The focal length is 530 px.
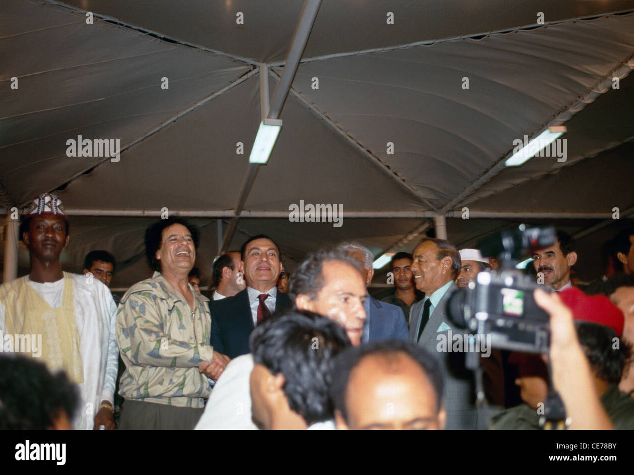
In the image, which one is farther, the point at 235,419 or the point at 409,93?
the point at 409,93

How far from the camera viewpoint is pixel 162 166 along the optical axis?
5617mm

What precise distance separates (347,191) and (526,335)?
16.3 feet

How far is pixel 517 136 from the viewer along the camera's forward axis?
4840 millimetres

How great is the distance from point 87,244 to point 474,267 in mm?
5445

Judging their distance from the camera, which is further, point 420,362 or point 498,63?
point 498,63

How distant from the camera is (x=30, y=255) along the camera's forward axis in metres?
2.48

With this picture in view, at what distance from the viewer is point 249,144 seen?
5444 mm

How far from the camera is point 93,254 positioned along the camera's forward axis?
4230 millimetres

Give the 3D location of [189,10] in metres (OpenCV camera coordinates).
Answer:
(-0.84, -1.50, 3.51)

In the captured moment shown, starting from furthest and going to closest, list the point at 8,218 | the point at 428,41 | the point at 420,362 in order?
1. the point at 8,218
2. the point at 428,41
3. the point at 420,362

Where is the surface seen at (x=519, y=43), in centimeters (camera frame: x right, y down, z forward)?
(147, -141, 387)

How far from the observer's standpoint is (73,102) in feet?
13.8

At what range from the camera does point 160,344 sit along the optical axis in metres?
2.36

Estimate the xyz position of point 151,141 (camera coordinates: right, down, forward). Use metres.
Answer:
(-1.62, -0.94, 5.20)

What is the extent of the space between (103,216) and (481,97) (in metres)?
4.41

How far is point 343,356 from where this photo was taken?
3.95 ft

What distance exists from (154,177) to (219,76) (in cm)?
185

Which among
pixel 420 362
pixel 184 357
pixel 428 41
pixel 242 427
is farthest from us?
pixel 428 41

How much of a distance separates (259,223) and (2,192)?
10.4 feet

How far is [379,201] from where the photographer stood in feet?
21.1

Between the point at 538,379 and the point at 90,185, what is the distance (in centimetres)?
524

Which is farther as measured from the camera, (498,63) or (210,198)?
(210,198)
